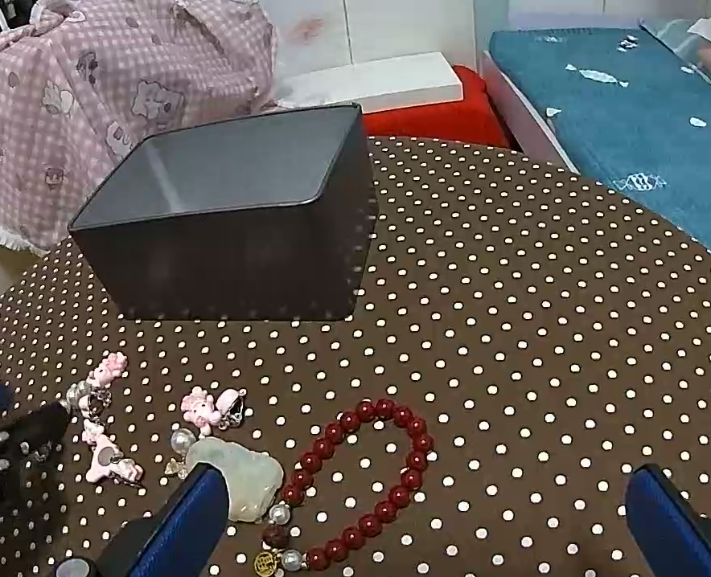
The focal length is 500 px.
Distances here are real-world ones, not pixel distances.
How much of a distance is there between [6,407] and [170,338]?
0.410 ft

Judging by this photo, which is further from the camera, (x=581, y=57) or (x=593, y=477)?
(x=581, y=57)

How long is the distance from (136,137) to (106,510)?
810 mm

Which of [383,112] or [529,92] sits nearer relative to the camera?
[529,92]

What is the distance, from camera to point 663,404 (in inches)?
6.76

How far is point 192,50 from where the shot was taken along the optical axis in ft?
3.16

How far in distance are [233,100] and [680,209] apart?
957 millimetres

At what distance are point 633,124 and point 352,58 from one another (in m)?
0.87

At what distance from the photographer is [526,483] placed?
0.539ft

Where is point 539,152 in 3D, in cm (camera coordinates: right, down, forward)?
(39.0, -30.4, 100.2)

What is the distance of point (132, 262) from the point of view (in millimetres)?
236

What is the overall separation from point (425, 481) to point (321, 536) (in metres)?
0.04

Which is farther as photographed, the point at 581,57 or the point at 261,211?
the point at 581,57

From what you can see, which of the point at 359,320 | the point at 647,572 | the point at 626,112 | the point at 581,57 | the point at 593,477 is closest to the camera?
the point at 647,572

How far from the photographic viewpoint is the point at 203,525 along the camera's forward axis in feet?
0.32

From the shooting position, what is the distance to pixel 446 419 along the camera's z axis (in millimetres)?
191

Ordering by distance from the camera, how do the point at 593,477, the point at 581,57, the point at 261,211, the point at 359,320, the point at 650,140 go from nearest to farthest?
1. the point at 593,477
2. the point at 261,211
3. the point at 359,320
4. the point at 650,140
5. the point at 581,57

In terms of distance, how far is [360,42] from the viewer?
4.501 ft

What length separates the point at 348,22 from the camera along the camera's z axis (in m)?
1.32

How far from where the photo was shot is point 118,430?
218 mm

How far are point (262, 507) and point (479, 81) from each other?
142.2cm

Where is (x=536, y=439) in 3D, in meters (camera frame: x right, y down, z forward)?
(0.069, 0.058, 0.176)

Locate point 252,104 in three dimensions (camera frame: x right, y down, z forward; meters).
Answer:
(-0.264, -0.460, 1.167)
